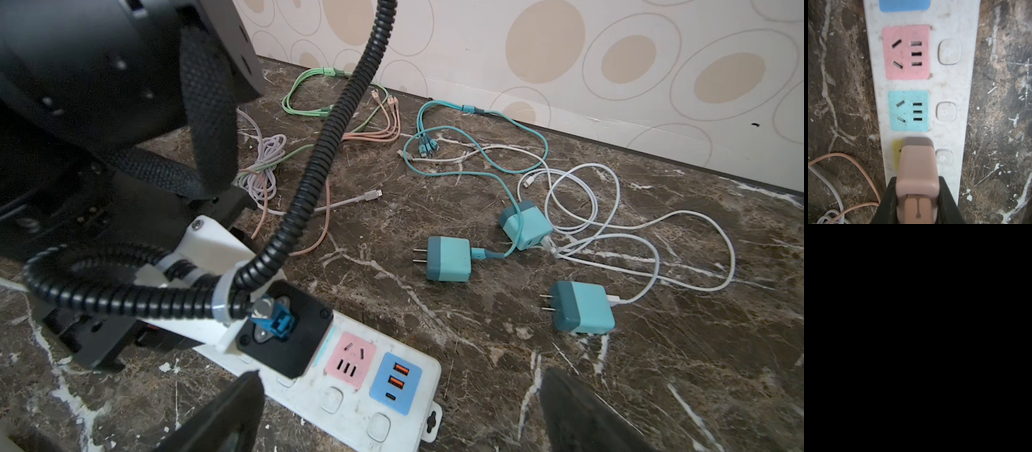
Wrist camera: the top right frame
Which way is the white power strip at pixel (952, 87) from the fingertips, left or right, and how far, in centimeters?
right 3 cm

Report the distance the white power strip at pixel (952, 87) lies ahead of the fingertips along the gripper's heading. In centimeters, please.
3 cm

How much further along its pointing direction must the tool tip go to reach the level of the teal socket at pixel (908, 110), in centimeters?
3 cm

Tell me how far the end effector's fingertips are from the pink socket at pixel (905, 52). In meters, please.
0.09 m

